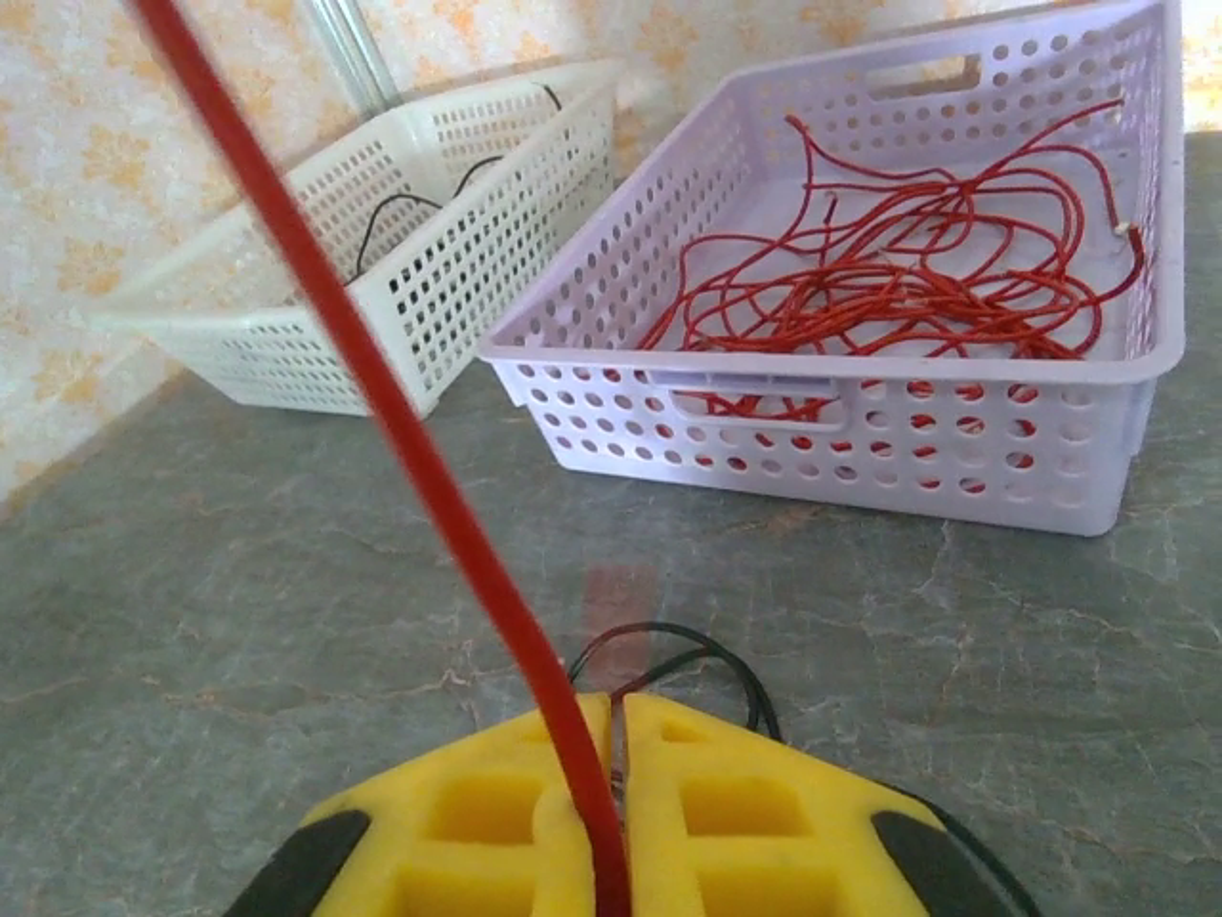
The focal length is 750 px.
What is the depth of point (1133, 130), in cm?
40.9
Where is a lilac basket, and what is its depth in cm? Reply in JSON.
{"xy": [841, 436], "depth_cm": 26.9}
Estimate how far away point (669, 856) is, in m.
0.058
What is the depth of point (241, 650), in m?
0.351
